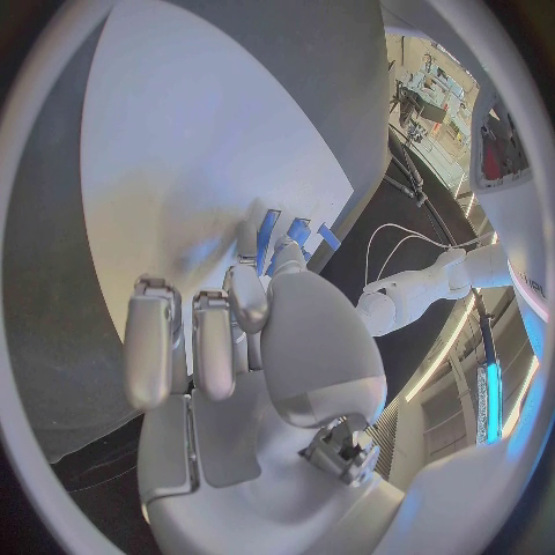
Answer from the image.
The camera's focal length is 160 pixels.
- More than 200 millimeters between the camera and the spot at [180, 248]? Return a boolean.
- false
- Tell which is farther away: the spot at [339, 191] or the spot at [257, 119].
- the spot at [339, 191]
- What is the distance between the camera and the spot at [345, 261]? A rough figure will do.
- 719 millimeters
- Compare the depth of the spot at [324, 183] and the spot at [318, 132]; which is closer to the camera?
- the spot at [318, 132]
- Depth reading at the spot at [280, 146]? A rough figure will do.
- 98 millimeters
